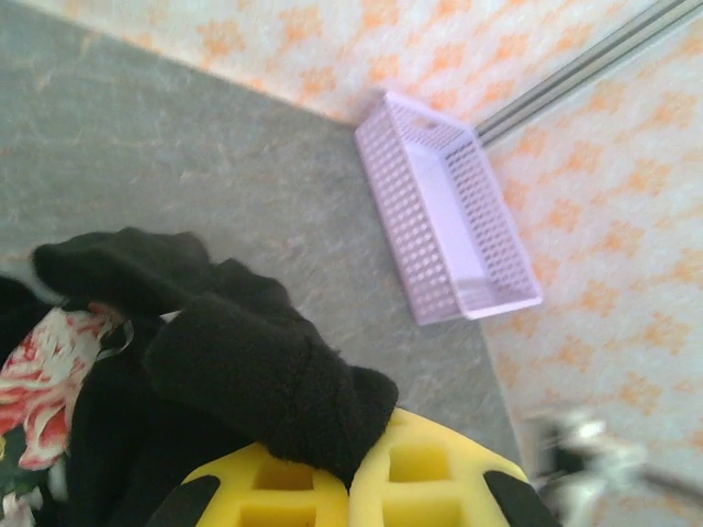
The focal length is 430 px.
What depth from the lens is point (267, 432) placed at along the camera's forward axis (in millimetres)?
68

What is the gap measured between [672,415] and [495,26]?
575mm

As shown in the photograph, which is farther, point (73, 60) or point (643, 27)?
point (643, 27)

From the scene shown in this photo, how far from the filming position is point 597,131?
66.6cm

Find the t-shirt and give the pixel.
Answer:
(253, 373)

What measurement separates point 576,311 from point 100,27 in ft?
2.387

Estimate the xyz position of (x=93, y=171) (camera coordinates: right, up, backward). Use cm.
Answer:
(-22.0, 8.1, -37.4)

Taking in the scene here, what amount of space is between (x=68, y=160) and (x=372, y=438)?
396 mm

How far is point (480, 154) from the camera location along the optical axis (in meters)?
0.764

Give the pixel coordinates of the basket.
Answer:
[500, 302]

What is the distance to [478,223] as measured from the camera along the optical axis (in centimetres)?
77.0

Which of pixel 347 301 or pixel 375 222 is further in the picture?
pixel 375 222

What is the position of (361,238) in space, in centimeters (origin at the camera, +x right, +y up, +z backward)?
(2.1, 3.5, -58.4)

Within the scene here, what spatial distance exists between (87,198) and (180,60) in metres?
0.221

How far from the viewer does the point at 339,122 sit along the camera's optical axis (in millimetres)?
655

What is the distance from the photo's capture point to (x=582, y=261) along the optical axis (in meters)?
0.671

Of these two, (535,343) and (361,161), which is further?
(535,343)

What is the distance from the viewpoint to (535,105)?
71.5cm

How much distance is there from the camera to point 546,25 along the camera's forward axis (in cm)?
59.0
